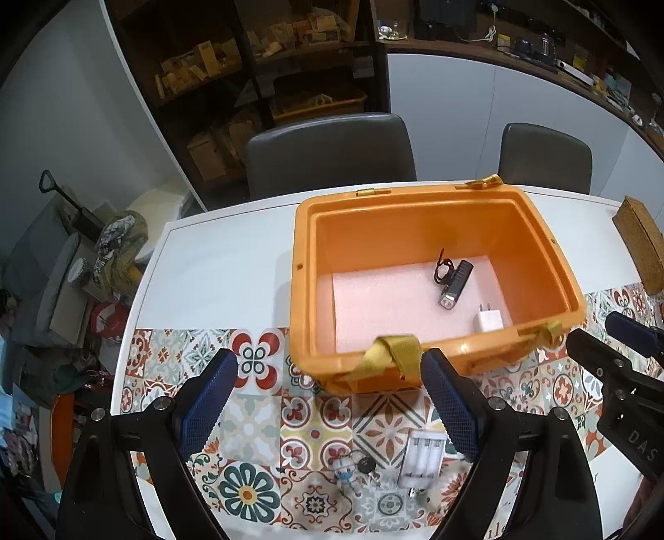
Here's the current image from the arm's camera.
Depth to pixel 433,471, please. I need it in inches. approximately 8.8 in
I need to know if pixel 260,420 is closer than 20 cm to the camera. nope
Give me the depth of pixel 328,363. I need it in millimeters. approximately 183 mm
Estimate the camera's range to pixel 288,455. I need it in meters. approximately 0.267 m
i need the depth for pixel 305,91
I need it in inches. approximately 34.8 in
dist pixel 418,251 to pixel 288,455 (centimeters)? approximately 32.5 cm
